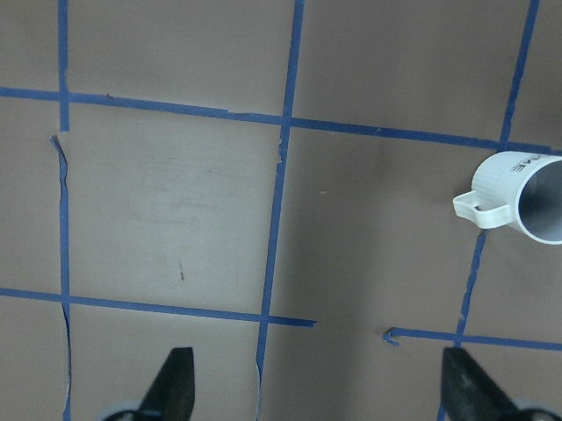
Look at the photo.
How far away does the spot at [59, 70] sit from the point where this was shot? Around 43.5 cm.
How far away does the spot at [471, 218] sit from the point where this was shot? Around 41.0 cm.
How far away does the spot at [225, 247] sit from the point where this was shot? Around 48.0 cm.
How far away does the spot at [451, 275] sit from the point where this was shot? Around 48.8 cm.
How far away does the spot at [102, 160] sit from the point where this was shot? Around 45.7 cm.
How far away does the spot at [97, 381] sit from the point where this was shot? Around 52.0 cm.
